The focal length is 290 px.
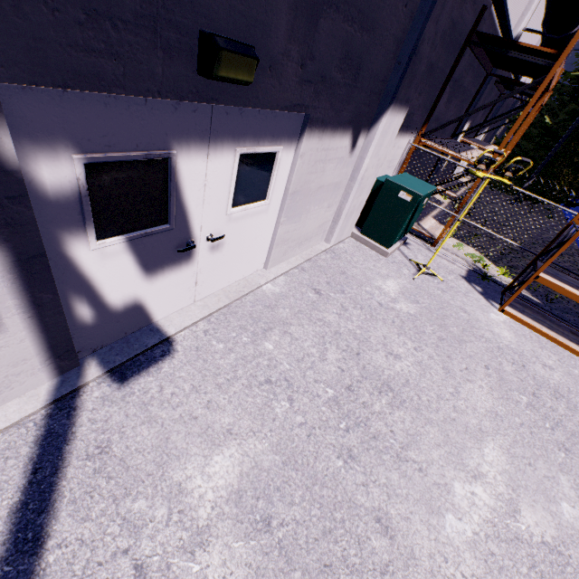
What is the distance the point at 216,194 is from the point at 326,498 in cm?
332

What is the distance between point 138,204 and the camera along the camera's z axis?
2.61m

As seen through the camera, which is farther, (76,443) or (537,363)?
(537,363)

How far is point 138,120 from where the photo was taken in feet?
7.20

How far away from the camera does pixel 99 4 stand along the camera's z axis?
1619 mm

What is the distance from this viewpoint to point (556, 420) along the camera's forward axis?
4383 millimetres

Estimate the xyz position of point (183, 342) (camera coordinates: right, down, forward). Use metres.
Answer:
(-1.33, 0.66, 3.63)

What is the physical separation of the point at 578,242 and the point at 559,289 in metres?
11.1

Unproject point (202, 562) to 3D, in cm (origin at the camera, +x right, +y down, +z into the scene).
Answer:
(-67, 208, 221)

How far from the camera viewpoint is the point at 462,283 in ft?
23.0

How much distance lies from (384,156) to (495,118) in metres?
6.92

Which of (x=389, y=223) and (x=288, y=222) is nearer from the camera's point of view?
(x=288, y=222)

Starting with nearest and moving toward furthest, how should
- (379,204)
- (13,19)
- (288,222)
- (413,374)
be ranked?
(13,19) < (413,374) < (288,222) < (379,204)

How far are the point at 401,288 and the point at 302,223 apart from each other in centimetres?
255

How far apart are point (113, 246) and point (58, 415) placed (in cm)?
165

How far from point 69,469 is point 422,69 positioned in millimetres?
7123

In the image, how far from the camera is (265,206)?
4145mm

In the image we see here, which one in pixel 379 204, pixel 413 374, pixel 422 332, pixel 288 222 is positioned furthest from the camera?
pixel 379 204

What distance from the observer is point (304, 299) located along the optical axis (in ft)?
16.1

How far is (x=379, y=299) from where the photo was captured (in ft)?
18.1

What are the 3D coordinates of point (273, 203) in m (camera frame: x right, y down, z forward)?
(-0.23, -1.27, 4.25)

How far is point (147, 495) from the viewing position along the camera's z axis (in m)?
2.42
